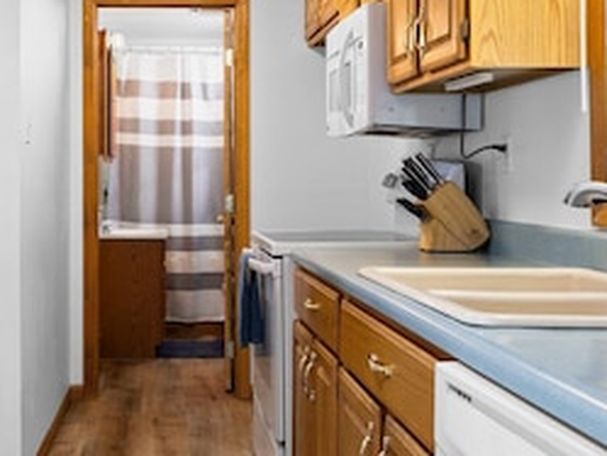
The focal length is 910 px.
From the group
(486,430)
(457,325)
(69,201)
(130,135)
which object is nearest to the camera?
(486,430)

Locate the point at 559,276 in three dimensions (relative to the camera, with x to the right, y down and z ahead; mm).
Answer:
(564, 107, 2136)

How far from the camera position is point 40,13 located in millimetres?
3338

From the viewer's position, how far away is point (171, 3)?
4.45 meters

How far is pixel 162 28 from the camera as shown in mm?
6125

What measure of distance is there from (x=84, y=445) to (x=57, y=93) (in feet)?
5.04

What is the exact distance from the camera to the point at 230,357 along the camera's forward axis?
4702 millimetres

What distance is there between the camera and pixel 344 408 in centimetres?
207

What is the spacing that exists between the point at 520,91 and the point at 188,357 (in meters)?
3.38

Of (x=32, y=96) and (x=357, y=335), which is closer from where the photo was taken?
(x=357, y=335)

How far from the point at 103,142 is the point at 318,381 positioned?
131 inches

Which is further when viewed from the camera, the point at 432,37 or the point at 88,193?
the point at 88,193

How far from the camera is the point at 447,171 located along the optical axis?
10.2 feet

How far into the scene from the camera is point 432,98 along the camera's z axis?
3043 millimetres

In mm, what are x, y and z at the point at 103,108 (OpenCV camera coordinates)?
(-1168, -697, 5198)

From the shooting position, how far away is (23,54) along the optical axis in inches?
116

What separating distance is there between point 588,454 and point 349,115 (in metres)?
2.39

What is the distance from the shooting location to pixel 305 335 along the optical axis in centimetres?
261

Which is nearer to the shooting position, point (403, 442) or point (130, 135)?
point (403, 442)

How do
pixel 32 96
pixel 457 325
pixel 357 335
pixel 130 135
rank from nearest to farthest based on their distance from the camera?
pixel 457 325
pixel 357 335
pixel 32 96
pixel 130 135

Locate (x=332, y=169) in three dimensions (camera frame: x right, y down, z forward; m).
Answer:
(0.14, -0.29, 4.60)

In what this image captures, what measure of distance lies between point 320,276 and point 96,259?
7.48 feet

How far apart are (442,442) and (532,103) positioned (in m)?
1.55
